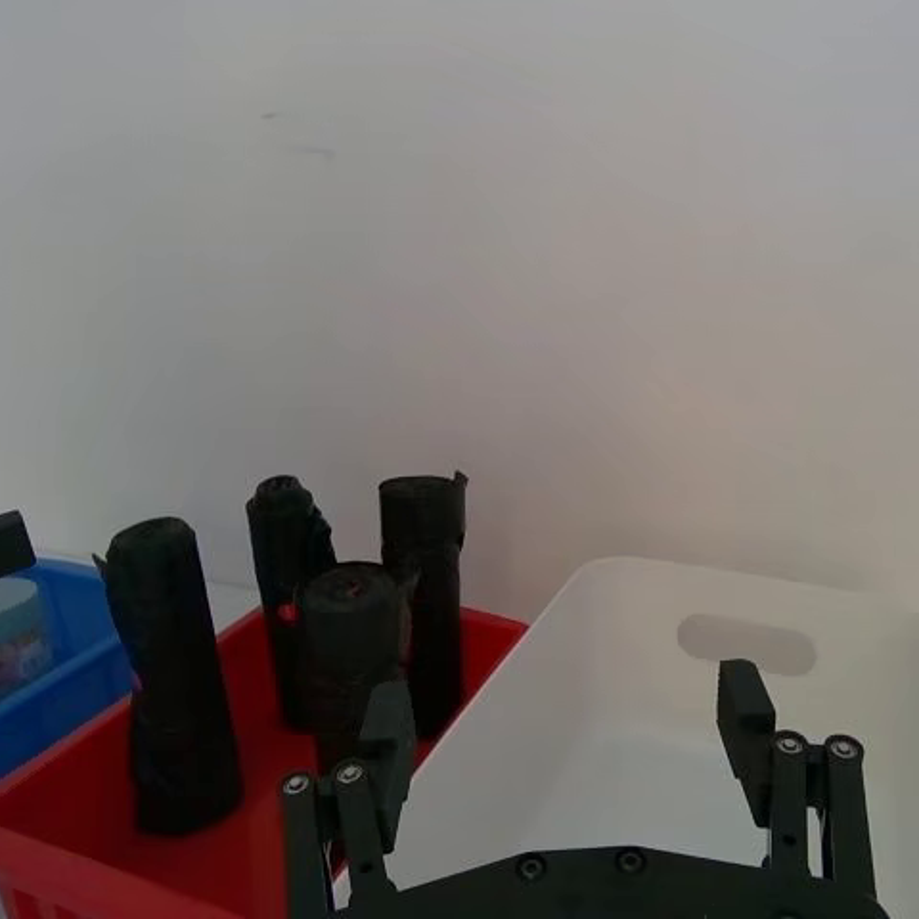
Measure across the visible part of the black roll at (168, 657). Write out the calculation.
Actual size ≈ 16.0 cm
Edge pixels: (150, 522), (192, 829)
Size in the image = √((192 − 150)² + (829 − 522)²) = 310 px
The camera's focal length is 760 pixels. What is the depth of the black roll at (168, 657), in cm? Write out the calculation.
Distance from the camera = focal length × actual size / size in the image = 760 × 16.0 / 310 = 39.2 cm
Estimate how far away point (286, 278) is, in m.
0.546
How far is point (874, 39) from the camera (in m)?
0.391
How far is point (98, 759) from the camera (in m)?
0.361
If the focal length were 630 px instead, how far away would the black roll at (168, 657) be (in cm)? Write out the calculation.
Distance from the camera = focal length × actual size / size in the image = 630 × 16.0 / 310 = 32.5 cm
